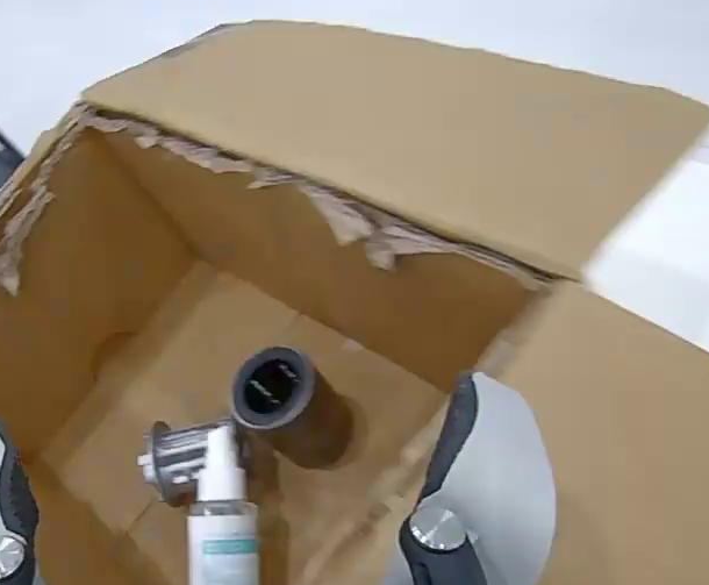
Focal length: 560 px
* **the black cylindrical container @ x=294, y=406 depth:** 0.287 meters
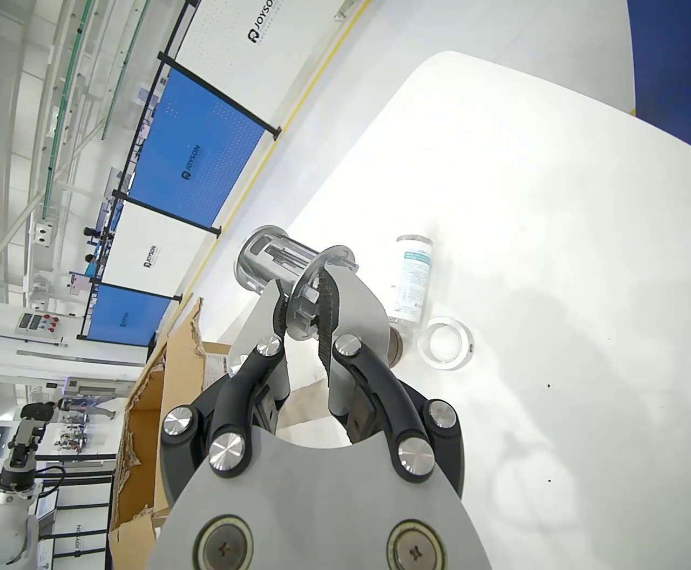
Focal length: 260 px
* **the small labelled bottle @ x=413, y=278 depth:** 0.260 meters
